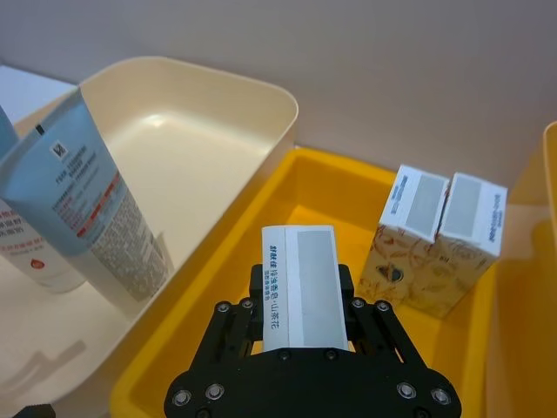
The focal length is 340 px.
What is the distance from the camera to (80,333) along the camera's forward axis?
0.276 m

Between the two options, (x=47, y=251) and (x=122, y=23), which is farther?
(x=122, y=23)

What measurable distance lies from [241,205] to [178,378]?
166 millimetres

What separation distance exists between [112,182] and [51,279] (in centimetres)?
14.1

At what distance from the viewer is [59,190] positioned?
0.561 feet

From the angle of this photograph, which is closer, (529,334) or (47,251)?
(529,334)

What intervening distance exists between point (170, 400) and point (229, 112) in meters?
0.358

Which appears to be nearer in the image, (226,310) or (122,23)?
(226,310)

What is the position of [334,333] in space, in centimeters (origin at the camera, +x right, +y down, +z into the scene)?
(2.3, 5.2, 14.2)

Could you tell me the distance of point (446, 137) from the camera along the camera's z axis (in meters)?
0.340

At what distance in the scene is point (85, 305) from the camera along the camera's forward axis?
0.294 metres

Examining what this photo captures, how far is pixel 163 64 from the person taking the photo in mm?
415

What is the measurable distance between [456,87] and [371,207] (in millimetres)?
131

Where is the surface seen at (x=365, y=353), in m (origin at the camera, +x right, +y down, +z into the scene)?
(0.035, 0.059, 0.140)

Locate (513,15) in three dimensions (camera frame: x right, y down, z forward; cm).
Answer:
(17.2, -14.4, 25.1)

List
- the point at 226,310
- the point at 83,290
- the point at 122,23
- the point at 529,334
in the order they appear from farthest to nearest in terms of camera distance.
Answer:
the point at 122,23
the point at 83,290
the point at 529,334
the point at 226,310

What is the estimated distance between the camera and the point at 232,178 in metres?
0.387

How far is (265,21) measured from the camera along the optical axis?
1.098ft

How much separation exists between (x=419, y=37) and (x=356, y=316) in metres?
0.252

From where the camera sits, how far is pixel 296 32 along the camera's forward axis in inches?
12.99

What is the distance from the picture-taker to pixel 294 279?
5.97 inches

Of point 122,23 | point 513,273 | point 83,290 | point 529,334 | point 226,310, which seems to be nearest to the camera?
point 226,310
